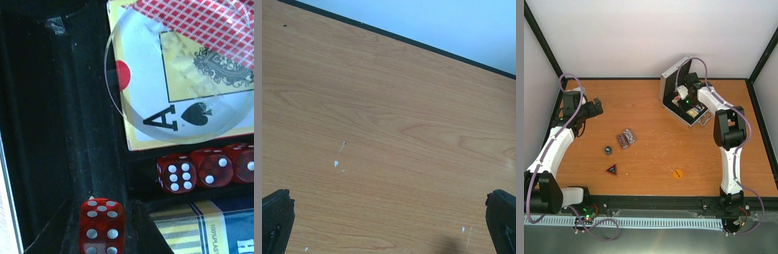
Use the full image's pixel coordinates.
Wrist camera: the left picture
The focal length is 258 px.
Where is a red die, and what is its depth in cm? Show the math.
Location: (102, 223)
Endpoints: (79, 229), (123, 229)
Size in pixels = 123 - 79 = 44 px
True size ≈ 1.2 cm
Depth = focal length * true size / size in pixels = 258 * 1.2 / 44 = 7.0 cm
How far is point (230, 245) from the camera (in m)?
0.108
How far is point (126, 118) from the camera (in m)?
0.106
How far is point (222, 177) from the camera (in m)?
0.116
